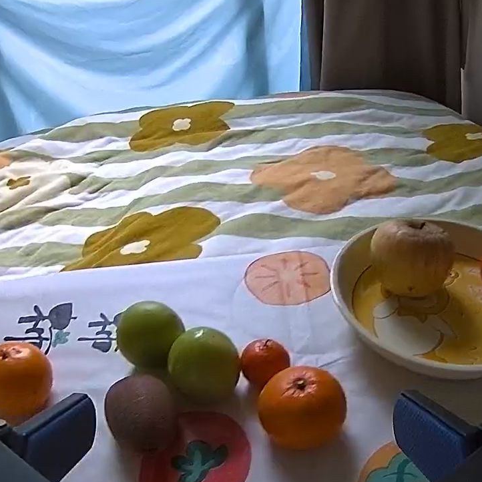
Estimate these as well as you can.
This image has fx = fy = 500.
(1) Which way should a virtual pan shift the view, right or left, so that the fuzzy brown kiwi at column 141, row 412 drifts toward the edge?
Solution: right
(2) As a shutter curtain closes across the frame starting from the right, which is hidden last, the fuzzy brown kiwi at column 141, row 412 or the smaller mandarin at column 264, row 362?
Solution: the fuzzy brown kiwi
